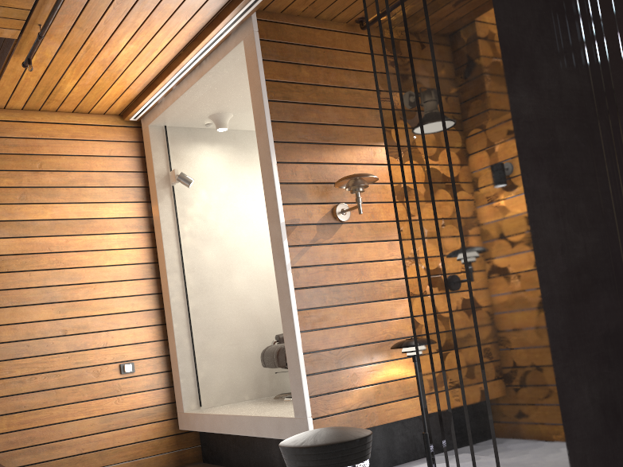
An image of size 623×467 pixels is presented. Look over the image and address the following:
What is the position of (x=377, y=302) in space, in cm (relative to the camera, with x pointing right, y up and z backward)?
(44, -46, -468)

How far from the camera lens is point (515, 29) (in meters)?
2.01

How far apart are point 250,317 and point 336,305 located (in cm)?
191

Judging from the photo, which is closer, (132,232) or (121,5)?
(121,5)

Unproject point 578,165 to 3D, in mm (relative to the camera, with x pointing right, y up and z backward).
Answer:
(768, 193, -2060)

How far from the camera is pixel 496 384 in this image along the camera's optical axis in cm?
171

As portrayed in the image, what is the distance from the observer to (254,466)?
5.17 meters

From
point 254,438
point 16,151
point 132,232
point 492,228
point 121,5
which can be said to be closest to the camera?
point 492,228

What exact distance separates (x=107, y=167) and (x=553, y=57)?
4.59 meters

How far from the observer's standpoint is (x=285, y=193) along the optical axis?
4.44 m

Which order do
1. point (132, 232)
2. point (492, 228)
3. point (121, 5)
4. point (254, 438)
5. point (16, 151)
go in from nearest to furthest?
1. point (492, 228)
2. point (121, 5)
3. point (254, 438)
4. point (16, 151)
5. point (132, 232)

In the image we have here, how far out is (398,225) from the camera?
6.37 ft

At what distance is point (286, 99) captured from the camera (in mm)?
4589

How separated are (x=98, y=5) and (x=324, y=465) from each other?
11.0ft

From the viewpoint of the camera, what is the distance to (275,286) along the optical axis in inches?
254

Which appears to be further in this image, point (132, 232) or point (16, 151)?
point (132, 232)

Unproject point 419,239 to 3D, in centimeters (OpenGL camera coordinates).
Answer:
(29, -2, -190)

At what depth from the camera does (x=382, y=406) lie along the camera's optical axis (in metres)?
4.54

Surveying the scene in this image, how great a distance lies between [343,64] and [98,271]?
102 inches

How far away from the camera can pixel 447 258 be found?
1.81 metres

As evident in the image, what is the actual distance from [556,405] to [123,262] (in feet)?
15.2

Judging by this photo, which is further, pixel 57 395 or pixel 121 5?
pixel 57 395

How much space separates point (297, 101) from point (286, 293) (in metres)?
1.26
